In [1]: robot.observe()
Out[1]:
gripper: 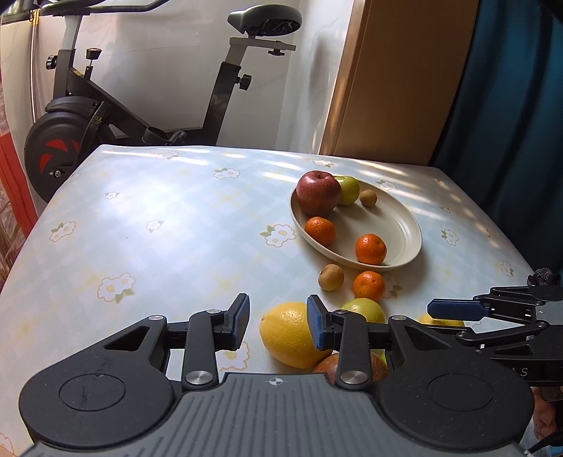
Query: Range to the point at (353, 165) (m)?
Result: ~0.538 metres
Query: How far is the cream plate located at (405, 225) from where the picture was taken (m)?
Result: ~0.374 metres
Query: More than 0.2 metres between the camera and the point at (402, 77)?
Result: Yes
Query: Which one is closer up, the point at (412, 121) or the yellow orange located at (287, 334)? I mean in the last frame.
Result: The yellow orange located at (287, 334)
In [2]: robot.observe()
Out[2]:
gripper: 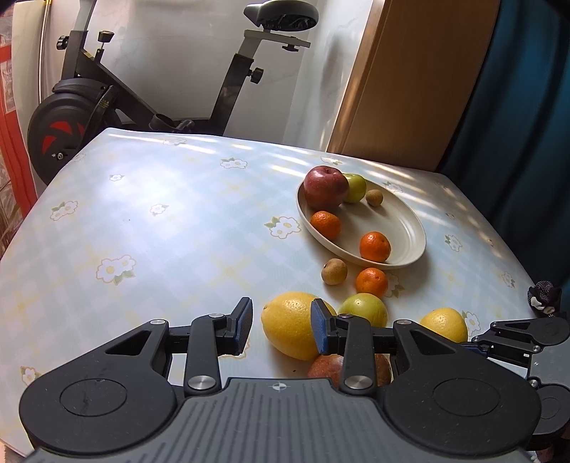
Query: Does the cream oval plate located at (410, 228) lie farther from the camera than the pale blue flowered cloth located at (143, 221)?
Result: Yes
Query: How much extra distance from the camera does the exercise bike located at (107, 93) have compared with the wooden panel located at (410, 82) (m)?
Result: ~0.154 metres
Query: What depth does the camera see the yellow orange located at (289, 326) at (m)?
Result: ~0.192 metres
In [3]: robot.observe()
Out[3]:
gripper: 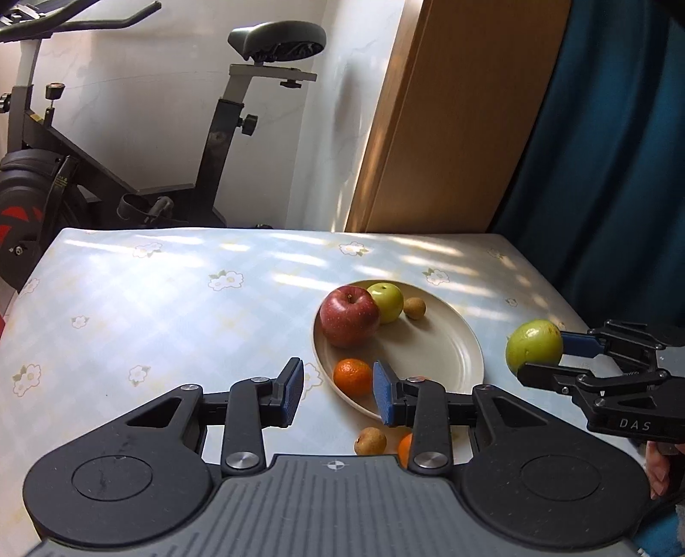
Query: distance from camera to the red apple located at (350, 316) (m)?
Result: ~0.298 metres
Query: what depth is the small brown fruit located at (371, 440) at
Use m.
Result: ~0.244 metres
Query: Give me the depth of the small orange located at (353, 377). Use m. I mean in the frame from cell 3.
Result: ~0.276 metres
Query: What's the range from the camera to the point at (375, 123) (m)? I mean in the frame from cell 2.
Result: ~0.550 metres
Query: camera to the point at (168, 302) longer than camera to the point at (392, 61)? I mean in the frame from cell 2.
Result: No
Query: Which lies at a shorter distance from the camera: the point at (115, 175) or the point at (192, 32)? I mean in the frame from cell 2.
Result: The point at (115, 175)
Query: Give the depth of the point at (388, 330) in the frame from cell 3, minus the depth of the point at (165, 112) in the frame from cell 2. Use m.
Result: -0.621 metres
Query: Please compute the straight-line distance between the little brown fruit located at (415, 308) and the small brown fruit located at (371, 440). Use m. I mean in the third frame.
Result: ~0.182 metres
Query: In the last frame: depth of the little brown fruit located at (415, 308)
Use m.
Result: ~0.379 metres
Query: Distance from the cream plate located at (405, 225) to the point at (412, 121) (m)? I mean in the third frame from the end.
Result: ~0.359 metres
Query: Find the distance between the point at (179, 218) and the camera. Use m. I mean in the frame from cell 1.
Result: ~0.338 metres
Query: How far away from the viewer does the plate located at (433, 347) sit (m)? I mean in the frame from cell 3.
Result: ~0.360 metres
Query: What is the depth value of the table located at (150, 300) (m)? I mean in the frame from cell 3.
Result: ~0.331 metres
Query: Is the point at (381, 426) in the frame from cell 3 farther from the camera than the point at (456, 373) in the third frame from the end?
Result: Yes
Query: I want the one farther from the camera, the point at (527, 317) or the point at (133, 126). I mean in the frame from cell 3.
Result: The point at (133, 126)
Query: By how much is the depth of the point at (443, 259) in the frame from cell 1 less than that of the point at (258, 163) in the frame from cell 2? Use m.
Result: 0.098 metres
